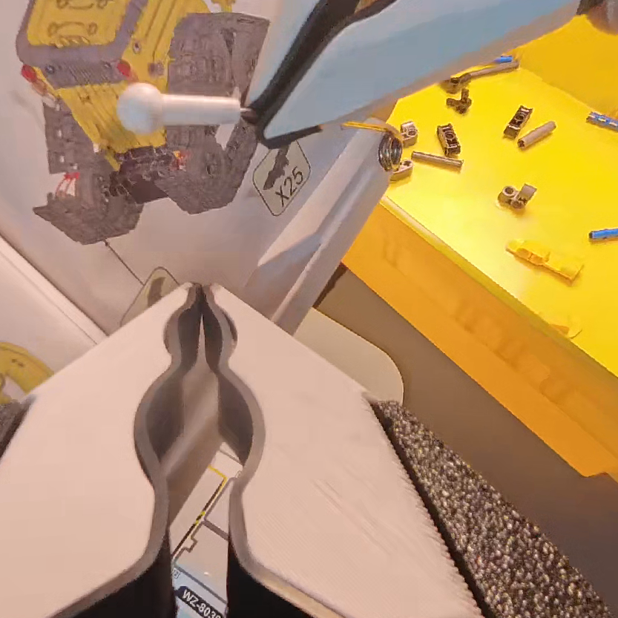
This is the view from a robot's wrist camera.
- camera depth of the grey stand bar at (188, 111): 5.4 in
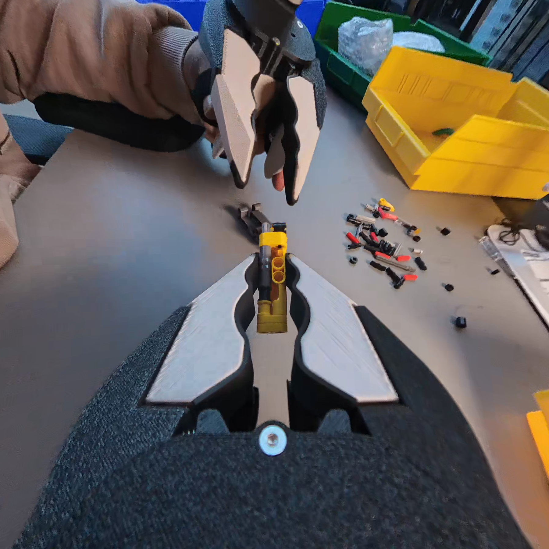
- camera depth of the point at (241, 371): 2.7 in
